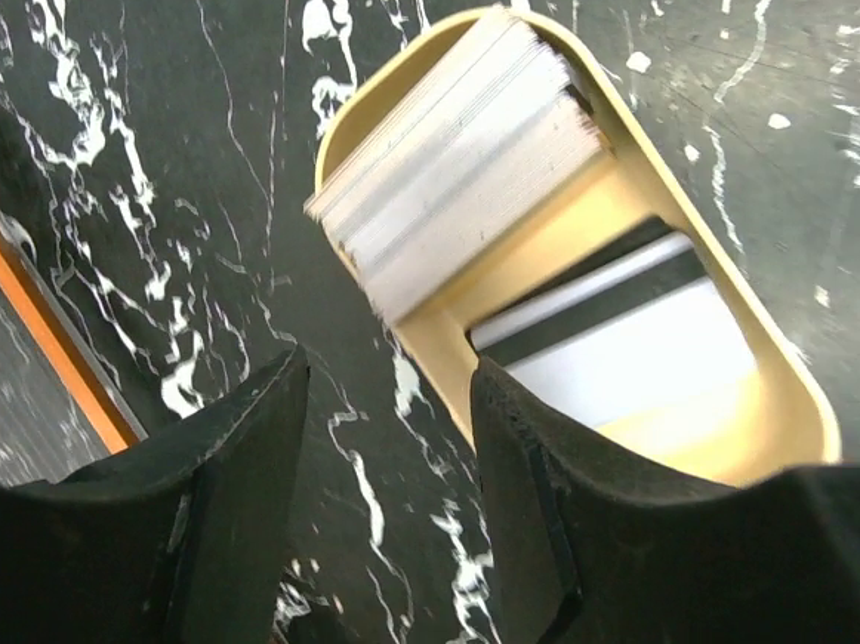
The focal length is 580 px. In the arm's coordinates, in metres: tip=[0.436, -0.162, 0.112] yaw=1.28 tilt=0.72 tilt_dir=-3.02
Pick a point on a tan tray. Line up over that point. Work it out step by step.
Tan tray: at (761, 425)
Where the gripper would land: (465, 291)
Error right in the image ~ 0.109 m
Error up in the image ~ -0.041 m
Image right, in the arm's axes = (cos(yaw), sin(yaw)) = (cos(1.28), sin(1.28)) = (0.287, 0.958)
Image up, in the arm's axes = (-sin(yaw), cos(yaw)) = (-0.958, 0.287)
Move = error right * image right + error up * image up = 0.109 * (0.287, 0.958) + (-0.041) * (-0.958, 0.287) = (0.071, 0.093) m
Goal = tip + move = (0.436, -0.162) + (0.071, 0.093) = (0.507, -0.069) m
Length of the move = sqrt(0.071**2 + 0.093**2) = 0.117 m
Lined up to begin with (within 0.02 m)? 0.117 >= 0.02, so no
